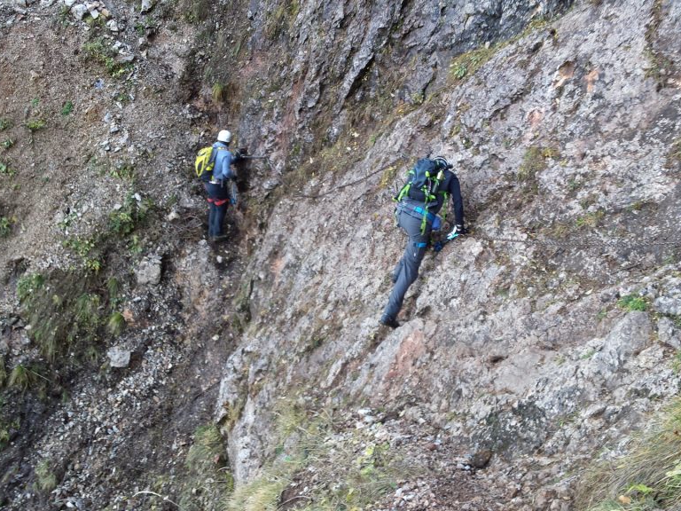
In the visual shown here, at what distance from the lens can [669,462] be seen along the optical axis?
3533 millimetres

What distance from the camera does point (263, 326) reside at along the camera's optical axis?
31.3 ft

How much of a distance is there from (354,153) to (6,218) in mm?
7147

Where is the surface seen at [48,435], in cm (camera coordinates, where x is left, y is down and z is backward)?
(519, 320, -981)

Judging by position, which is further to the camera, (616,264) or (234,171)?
(234,171)

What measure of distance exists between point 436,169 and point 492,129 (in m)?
1.50

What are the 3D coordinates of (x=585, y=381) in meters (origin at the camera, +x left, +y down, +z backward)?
(-2.31, 1.18, -4.83)

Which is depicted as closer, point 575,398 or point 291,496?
point 575,398

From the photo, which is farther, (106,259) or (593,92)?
(106,259)

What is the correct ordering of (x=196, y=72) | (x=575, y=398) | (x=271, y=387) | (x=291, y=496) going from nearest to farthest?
(x=575, y=398) → (x=291, y=496) → (x=271, y=387) → (x=196, y=72)

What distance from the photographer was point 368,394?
676 centimetres

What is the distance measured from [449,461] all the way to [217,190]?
703 cm

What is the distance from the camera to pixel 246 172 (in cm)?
1112

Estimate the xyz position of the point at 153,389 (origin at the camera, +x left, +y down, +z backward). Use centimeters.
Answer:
(348, 252, -1017)

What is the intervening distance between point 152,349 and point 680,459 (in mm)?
9116

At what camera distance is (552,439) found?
4752mm

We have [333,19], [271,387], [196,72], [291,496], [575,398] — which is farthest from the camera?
[196,72]

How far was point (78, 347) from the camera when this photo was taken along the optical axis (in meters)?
10.3

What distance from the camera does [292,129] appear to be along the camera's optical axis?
10562 millimetres

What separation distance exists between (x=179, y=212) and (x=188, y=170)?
0.96 m

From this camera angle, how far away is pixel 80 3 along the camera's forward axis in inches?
493

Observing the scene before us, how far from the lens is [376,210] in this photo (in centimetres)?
850

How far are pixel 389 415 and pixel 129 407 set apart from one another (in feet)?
19.2
